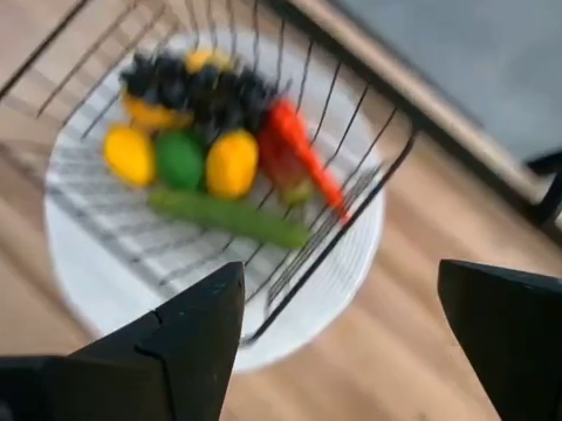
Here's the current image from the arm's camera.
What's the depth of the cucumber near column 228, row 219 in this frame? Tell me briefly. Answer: 37.6 cm.
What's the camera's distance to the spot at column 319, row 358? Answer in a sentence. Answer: I'd estimate 39.6 cm.
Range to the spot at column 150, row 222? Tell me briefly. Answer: Maybe 42.1 cm.
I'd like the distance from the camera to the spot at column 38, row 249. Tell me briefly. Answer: Roughly 43.0 cm from the viewpoint.
